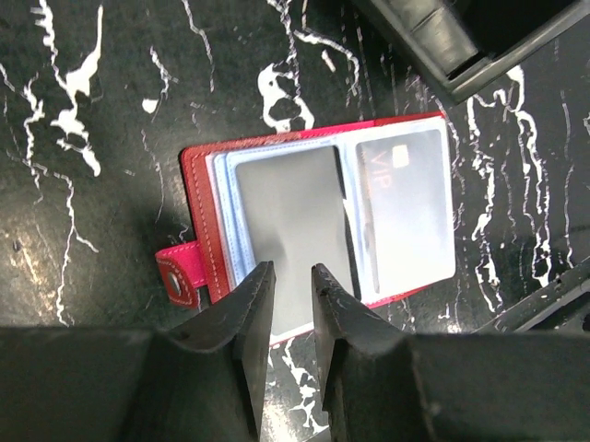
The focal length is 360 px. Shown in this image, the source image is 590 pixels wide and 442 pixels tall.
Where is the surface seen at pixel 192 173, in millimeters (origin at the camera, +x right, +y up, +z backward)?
(-45, 22, -156)

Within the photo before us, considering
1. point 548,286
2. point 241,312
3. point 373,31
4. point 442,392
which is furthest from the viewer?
point 548,286

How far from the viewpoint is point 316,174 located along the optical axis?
174 mm

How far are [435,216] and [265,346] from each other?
13.1 cm

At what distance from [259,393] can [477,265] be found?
0.197 meters

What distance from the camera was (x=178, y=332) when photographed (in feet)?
0.248

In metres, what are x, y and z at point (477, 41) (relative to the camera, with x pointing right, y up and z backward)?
(0.084, 0.085, -0.165)

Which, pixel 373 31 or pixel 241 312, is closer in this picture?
pixel 241 312

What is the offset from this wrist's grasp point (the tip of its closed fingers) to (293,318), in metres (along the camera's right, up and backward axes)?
(0.001, -0.028, -0.030)

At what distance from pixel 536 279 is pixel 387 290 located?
0.537ft

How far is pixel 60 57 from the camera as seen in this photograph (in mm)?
135

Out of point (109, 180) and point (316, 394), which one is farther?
point (316, 394)

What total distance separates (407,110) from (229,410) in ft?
0.629

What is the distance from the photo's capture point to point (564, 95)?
27.1 cm

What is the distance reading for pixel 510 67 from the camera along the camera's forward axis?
0.544 feet

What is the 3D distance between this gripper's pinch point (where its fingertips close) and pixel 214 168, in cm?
5.6

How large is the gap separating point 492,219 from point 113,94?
0.801ft

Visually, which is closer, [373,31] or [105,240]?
[105,240]

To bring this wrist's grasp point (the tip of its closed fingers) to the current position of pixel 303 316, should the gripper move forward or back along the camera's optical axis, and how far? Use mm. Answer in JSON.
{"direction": "forward", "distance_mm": 32}

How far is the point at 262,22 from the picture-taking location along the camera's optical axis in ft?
0.545

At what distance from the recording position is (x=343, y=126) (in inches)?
7.35

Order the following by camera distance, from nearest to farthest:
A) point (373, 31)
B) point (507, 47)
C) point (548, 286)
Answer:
point (507, 47) → point (373, 31) → point (548, 286)

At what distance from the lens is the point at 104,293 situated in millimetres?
152

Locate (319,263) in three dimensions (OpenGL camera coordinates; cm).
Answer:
(1.1, -1.9, -17.0)

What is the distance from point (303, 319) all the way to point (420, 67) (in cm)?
13.7

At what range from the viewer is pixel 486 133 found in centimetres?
24.0

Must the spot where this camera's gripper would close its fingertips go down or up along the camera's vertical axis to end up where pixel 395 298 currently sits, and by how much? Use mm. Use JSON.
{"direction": "down", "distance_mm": 27}
